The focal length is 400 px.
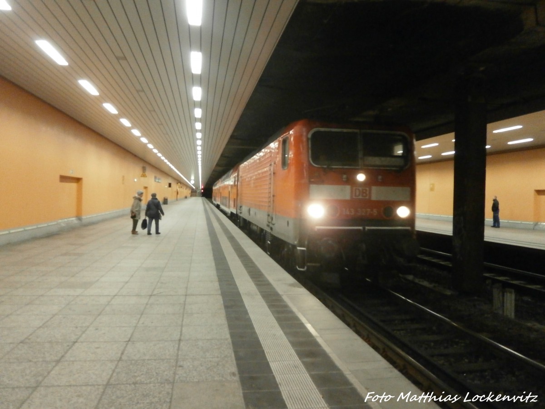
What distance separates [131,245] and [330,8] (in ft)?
27.8

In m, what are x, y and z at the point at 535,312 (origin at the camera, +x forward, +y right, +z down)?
(6.90, 4.54, 1.87)

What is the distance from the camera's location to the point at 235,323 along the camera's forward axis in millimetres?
4684

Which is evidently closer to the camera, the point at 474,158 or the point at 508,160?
the point at 474,158

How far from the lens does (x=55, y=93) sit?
36.9 feet

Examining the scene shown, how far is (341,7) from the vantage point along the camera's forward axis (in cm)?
559

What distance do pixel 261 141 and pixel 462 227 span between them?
12929mm

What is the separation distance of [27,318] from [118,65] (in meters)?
6.05

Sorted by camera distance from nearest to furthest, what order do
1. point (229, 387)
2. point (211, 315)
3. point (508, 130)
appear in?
point (229, 387) → point (211, 315) → point (508, 130)

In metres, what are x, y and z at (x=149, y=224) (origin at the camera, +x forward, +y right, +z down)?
(13.95, -4.29, 0.69)

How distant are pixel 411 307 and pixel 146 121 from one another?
12.5 meters

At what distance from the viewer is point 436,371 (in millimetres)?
4188

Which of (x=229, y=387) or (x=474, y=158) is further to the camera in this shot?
(x=474, y=158)

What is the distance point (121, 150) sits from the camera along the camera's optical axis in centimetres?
2339

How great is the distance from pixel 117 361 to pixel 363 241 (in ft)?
13.9

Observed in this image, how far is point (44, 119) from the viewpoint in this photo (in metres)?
12.4

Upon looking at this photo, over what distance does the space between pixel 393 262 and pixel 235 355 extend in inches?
150

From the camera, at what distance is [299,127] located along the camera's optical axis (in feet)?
22.1

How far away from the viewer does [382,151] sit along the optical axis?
6.95m

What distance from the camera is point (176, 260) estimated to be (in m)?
9.05

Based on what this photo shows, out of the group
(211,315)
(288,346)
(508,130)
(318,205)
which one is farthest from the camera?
(508,130)

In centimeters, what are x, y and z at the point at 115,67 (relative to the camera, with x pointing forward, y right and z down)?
(891, -350, -306)

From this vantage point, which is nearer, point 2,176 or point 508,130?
point 2,176
